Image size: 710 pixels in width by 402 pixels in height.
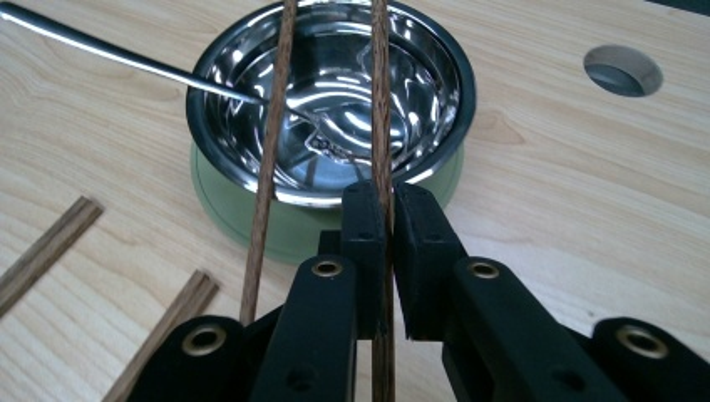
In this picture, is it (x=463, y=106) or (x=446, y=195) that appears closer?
(x=463, y=106)

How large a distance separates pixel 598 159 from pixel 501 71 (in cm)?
8.5

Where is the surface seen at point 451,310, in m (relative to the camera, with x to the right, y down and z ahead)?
(0.020, 0.023, 0.075)

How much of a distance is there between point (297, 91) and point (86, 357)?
6.78 inches

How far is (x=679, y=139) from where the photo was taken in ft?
0.72

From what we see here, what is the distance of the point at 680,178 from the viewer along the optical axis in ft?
0.67

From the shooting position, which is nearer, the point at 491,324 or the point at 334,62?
the point at 491,324

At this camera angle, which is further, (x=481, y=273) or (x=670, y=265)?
(x=670, y=265)

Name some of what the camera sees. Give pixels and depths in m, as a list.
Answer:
- metal utensil [118,54]: 0.157 m
- bowl [252,76]: 0.202 m

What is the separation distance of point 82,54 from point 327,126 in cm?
20.1

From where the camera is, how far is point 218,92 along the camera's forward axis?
177 mm

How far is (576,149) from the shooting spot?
0.709 feet

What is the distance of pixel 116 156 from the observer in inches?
8.64

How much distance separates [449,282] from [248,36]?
0.18 m

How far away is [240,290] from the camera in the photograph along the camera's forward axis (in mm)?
180

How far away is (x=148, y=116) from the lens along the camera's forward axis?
0.768 feet

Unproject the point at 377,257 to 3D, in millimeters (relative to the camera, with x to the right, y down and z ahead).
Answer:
(5, 12, 76)

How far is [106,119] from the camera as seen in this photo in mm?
233
